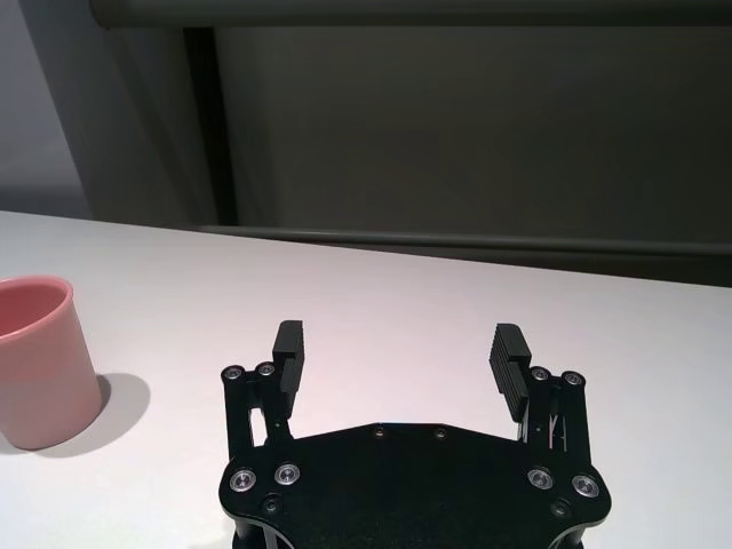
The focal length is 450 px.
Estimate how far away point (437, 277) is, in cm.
42.6
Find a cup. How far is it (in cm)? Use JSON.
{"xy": [41, 378], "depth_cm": 23.7}
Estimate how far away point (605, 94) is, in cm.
79.7
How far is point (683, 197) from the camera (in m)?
0.876
